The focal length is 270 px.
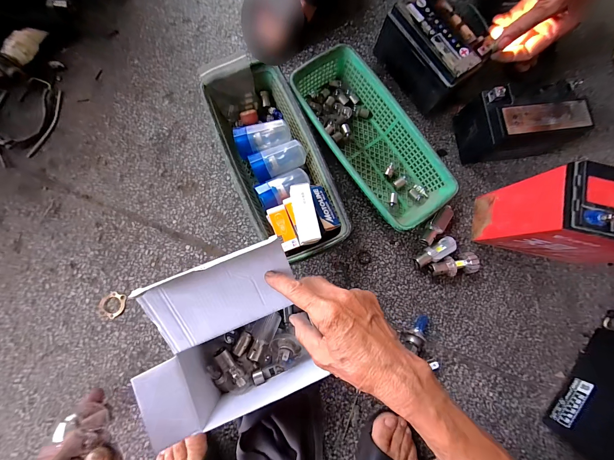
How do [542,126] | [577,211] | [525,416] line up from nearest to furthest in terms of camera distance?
[577,211]
[542,126]
[525,416]

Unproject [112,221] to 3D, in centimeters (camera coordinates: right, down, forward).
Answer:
(-29.5, -1.3, 40.9)

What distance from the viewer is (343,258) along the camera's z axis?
1.413ft

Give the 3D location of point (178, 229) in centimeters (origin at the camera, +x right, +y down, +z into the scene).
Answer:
(-19.8, -0.1, 41.6)

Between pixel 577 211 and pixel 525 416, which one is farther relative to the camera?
pixel 525 416

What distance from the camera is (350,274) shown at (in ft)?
1.406

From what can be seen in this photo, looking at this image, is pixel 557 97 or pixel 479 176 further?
pixel 479 176

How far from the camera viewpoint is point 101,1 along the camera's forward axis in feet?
1.471

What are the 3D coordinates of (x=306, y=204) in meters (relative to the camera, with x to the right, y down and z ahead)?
(0.000, -0.034, 0.353)

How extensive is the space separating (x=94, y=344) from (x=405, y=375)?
42.2cm

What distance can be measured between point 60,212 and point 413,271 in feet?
1.816

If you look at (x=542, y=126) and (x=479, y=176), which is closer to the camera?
(x=542, y=126)

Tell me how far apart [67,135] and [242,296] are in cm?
39.3

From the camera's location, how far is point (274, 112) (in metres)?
0.436

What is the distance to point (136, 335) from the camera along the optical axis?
392 mm

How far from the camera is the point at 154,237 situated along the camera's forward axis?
41.1 centimetres

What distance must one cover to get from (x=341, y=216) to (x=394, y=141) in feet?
0.590

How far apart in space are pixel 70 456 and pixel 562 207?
520 millimetres

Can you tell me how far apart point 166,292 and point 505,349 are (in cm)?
50.5

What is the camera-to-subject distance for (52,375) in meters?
0.376

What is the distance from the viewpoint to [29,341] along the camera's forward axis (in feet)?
1.249

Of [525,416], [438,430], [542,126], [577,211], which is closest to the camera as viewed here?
[438,430]

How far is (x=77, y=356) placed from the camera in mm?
383
